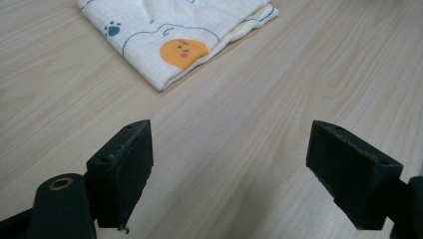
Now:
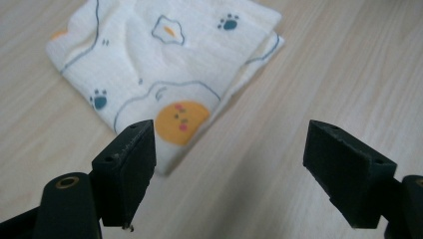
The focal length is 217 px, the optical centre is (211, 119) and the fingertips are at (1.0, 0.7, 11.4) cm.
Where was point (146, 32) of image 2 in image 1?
out of view
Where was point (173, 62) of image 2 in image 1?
[182, 12]
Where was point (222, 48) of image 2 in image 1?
[226, 7]
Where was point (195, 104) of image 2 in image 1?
[196, 41]
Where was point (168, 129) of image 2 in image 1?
[170, 55]
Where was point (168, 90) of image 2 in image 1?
[175, 29]
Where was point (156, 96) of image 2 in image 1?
[163, 32]
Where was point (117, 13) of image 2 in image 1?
out of view
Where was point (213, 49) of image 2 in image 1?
[218, 7]
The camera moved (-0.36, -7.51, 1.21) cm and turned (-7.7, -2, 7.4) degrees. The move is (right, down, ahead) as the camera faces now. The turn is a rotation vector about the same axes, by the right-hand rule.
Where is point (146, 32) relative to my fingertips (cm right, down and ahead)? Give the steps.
In image 1: out of view, so can't triangulate
Depth ~ 18.6 cm
Right of the camera = (x - centre x) * depth / focal length = (146 - 211) * 18.6 / 217 = -5.6 cm
Down from the camera = (y - centre y) * depth / focal length = (32 - 119) * 18.6 / 217 = -7.5 cm
Offset = (right, down, depth) - fingertips = (-5.6, -7.5, 18.6) - (1.0, 0.7, 11.4) = (-6.6, -8.2, 7.2) cm
Would closing now pinch that exact spot? no
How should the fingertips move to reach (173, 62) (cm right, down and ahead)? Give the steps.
In image 1: (182, 12)
Lens distortion: small
Corrected for the turn = (182, 12) rotated by (7.7, 2, -7.4) degrees = (171, -22)
Disparity in y = -22 - 62 = -84 px
Pixels from centre = -22 - 119 = -141 px
Depth = (focal length * move down - pixels from centre * move ahead) / disparity = (217 * (-7.51) - (-141) * 1.21) / (-84) = (-1629.67 - (-170.61)) / (-84) = -1459.06 / (-84) = 17.4 cm
Right of the camera = (x - centre x) * depth / focal length = (173 - 211) * 17.4 / 217 = -3.0 cm
Down from the camera = (y - centre y) * depth / focal length = (62 - 119) * 17.4 / 217 = -4.6 cm
Offset = (right, down, depth) - fingertips = (-3.0, -4.6, 17.4) - (1.0, 0.7, 11.4) = (-4.0, -5.3, 6.0) cm
Would closing now pinch that exact spot? no
